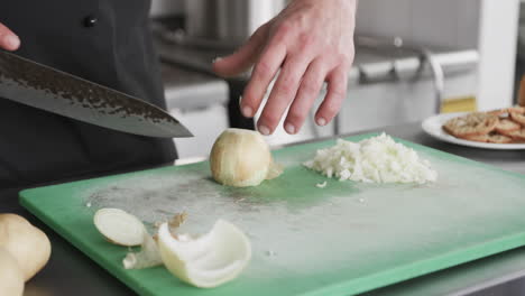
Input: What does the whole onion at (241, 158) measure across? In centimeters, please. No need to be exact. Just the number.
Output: 8
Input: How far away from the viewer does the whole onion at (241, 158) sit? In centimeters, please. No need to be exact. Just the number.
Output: 122
